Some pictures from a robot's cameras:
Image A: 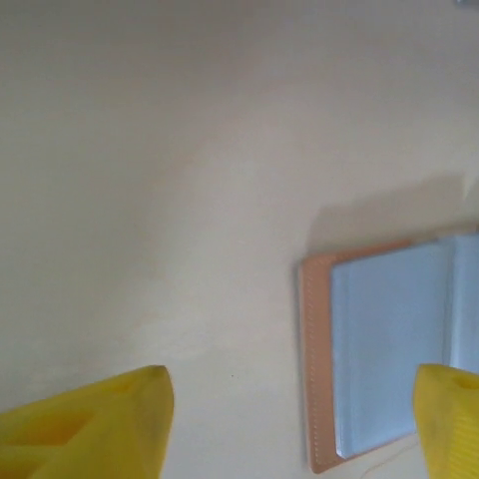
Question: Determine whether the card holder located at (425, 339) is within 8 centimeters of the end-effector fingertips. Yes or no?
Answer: No.

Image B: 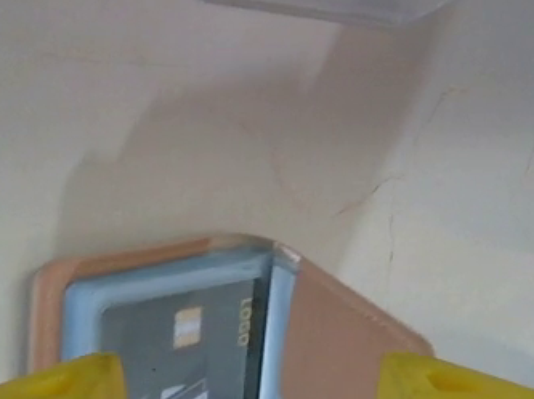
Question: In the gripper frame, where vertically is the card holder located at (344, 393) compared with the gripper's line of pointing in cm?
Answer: 5.3 centimeters down.

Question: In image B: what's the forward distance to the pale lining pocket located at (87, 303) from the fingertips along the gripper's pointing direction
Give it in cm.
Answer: 5.5 centimeters.

